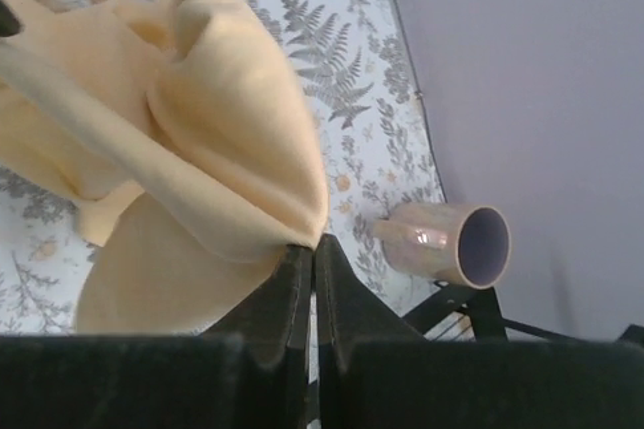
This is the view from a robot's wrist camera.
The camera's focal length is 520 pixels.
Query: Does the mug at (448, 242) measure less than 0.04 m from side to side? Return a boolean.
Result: false
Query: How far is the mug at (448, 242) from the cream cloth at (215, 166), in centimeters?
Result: 38.4 cm
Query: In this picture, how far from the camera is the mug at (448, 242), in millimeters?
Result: 516 mm
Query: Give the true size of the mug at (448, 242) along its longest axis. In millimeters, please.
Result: 136 mm
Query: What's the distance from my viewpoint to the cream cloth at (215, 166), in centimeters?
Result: 17.4 cm
